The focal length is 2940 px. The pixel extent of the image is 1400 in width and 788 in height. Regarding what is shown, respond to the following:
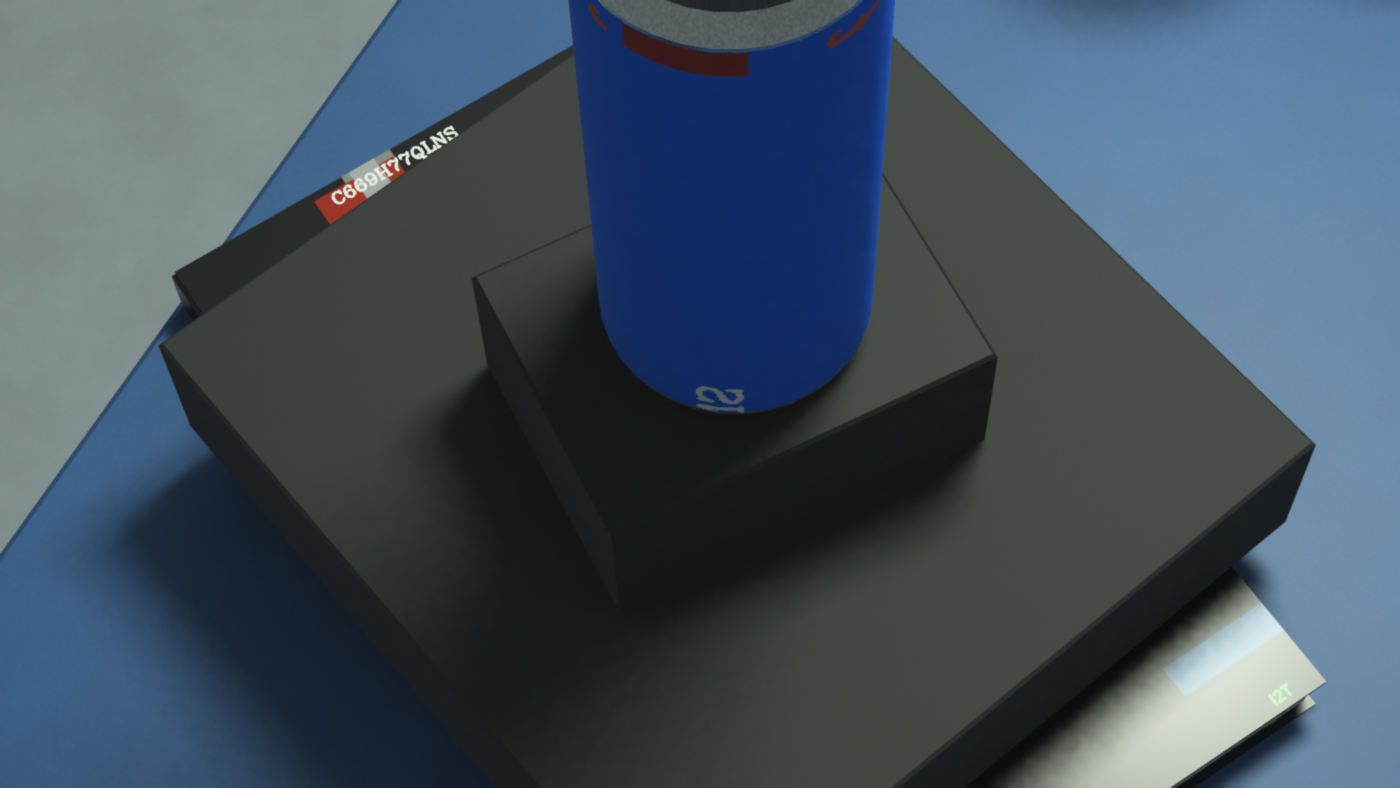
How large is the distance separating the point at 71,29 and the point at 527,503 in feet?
3.325

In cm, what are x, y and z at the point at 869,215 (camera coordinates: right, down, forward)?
(3.0, -3.2, 52.1)

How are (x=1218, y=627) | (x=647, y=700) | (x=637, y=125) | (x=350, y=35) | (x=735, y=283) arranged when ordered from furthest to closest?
1. (x=350, y=35)
2. (x=1218, y=627)
3. (x=647, y=700)
4. (x=735, y=283)
5. (x=637, y=125)

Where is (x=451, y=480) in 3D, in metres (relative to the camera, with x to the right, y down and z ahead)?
(-0.051, 0.018, 0.601)

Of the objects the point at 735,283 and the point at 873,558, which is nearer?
the point at 735,283

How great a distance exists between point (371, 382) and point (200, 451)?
72 millimetres

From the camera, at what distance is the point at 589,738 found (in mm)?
576

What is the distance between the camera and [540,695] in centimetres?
58.0

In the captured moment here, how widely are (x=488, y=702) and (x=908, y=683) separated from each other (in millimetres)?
83

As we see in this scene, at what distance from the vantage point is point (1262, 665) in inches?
24.53

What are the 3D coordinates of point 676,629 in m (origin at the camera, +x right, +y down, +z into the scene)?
(-0.005, 0.047, 0.585)

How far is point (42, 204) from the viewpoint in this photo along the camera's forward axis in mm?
1497

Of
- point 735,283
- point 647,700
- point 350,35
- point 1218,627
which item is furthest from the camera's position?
point 350,35

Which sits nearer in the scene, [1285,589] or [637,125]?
[637,125]

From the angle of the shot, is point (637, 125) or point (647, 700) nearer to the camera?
point (637, 125)

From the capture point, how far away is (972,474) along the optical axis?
59.9cm

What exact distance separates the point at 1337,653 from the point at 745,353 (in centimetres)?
17.8

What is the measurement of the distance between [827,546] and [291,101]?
38.42 inches

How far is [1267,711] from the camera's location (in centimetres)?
61.8

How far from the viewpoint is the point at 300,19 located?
1.544 m

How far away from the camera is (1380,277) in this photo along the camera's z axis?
680mm

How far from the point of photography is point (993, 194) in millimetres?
629

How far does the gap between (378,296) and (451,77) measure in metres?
0.105
